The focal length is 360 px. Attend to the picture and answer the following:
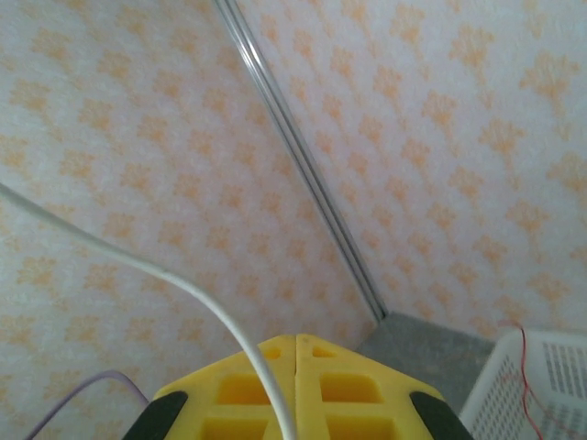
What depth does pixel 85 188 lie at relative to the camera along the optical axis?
0.613 metres

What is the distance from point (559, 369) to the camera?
1.728 feet

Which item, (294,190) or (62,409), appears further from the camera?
(294,190)

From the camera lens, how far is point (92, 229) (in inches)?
24.35

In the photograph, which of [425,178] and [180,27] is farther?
[180,27]

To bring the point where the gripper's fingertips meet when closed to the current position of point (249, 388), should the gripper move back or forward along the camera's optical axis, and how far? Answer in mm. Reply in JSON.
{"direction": "back", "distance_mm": 22}

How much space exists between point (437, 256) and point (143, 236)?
55.5 centimetres

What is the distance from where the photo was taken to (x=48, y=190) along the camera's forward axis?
58.6 centimetres

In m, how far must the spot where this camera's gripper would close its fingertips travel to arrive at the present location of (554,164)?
0.477

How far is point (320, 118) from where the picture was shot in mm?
728

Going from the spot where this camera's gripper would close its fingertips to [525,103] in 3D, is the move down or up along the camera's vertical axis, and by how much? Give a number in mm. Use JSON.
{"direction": "up", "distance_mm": 171}

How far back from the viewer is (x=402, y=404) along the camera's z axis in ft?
0.195

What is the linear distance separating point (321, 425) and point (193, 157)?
703mm

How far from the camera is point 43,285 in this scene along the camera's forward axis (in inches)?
22.93

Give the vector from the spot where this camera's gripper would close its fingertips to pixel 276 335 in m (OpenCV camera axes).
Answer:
(-0.047, 0.230, 0.711)

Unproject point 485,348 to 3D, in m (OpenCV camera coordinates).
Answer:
(0.362, 0.253, 0.682)

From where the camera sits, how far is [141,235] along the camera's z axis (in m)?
0.660

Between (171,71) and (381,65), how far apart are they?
1.308 ft

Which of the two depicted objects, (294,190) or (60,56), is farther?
(294,190)

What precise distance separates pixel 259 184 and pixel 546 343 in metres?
0.581

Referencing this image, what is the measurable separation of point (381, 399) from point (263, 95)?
78.1 centimetres

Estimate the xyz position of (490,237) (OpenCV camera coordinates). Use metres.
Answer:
(0.307, 0.033, 0.568)

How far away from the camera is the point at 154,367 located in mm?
670

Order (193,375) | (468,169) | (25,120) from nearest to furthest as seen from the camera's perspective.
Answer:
(193,375), (468,169), (25,120)

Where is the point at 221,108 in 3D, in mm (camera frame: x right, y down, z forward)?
(-156, -224, 738)

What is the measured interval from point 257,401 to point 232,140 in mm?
718

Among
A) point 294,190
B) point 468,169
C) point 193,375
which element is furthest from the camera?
point 294,190
